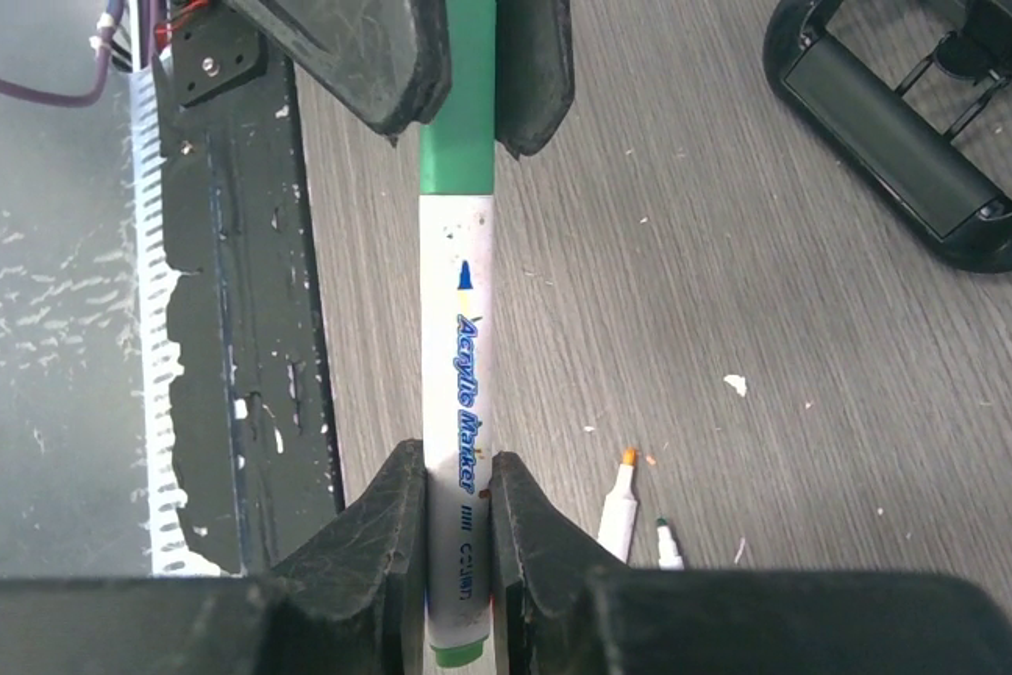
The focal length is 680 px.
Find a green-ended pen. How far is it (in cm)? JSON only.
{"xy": [456, 167], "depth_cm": 10.6}
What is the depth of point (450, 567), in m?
0.120
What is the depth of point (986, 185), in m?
0.224
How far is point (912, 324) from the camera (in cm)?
24.8
